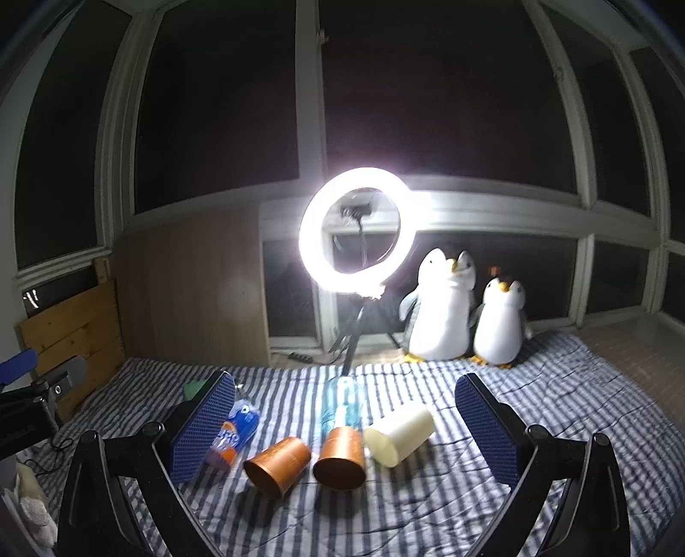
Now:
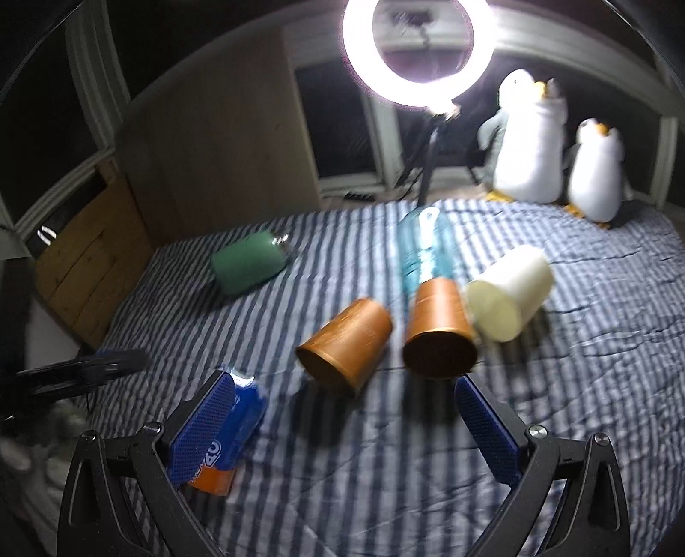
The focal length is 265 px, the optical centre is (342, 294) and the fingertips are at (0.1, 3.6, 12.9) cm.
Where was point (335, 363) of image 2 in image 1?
[269, 472]
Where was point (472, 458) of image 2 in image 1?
[365, 539]
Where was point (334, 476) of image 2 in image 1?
[266, 545]
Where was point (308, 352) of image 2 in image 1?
[251, 464]
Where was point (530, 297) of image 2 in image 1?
[407, 440]
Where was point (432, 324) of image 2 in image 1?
[335, 453]
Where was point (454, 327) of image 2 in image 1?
[349, 456]
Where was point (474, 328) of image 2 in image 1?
[369, 458]
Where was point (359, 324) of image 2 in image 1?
[287, 451]
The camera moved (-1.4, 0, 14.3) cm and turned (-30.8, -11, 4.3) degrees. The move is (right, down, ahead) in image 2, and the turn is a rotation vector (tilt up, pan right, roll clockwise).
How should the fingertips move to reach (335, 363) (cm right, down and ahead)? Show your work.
Match in image 1: (269, 472)
Lens distortion: too large to triangulate
Depth by eye ~ 20.2 cm
Right of the camera ~ -0.6 cm
Down from the camera ~ 5.4 cm
From the fingertips = (right, down, depth) - fingertips = (-0.6, 5.4, 20.2) - (0.1, 3.6, 12.9) = (-0.7, 1.8, 7.3) cm
If I closed now, would that point be between the fingertips? no
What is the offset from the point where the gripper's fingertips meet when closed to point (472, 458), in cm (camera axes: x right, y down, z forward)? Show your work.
Match in image 1: (365, 539)
Lens distortion: too large to triangulate
Depth by eye ~ 17.1 cm
Right of the camera ~ 11.0 cm
Down from the camera ~ 13.8 cm
From the fingertips = (right, down, depth) - fingertips = (11.0, 13.8, 17.1) - (0.1, 3.6, 12.9) = (10.9, 10.2, 4.2) cm
If I closed now, would that point be between the fingertips? no
